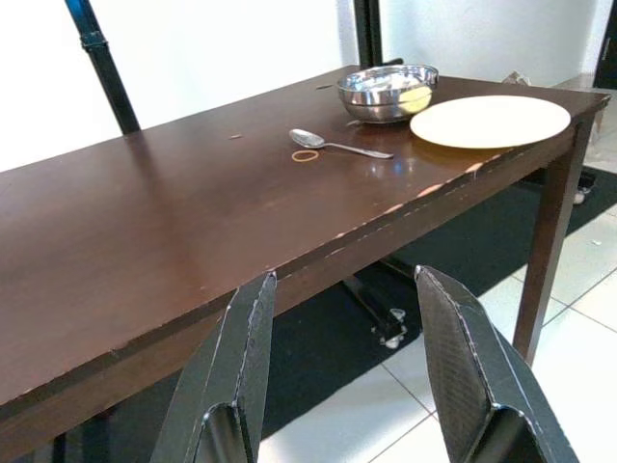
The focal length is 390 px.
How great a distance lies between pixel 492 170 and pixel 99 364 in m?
0.461

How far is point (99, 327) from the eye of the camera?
0.349 meters

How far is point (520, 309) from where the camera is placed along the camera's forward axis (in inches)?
32.50

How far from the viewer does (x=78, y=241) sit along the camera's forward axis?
1.611 ft

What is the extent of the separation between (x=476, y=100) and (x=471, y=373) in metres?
0.635

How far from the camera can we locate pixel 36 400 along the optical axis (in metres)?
0.300

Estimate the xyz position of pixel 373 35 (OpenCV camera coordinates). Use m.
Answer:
(0.213, -0.674, 1.343)

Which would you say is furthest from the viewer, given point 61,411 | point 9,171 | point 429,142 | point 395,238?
point 9,171

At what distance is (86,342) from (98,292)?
74 millimetres

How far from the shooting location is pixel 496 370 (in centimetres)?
6.9

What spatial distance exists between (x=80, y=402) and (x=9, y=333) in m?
0.115

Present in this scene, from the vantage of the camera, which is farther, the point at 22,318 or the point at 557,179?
the point at 557,179

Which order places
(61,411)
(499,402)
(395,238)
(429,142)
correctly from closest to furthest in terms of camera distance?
(499,402) → (61,411) → (395,238) → (429,142)

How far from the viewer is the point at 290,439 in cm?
89.4

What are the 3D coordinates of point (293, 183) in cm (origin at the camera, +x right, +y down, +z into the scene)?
(-2.4, -6.1, 50.9)

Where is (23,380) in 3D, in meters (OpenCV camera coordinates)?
(-0.228, 0.119, 0.307)

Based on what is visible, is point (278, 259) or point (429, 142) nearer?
point (278, 259)

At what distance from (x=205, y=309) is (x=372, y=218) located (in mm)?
187

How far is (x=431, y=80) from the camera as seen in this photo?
1.935 ft

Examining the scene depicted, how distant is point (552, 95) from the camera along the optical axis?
0.615 m

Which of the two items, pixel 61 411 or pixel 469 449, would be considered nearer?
pixel 469 449

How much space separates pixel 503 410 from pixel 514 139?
0.497 metres

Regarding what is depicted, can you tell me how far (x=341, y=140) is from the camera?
0.600 m
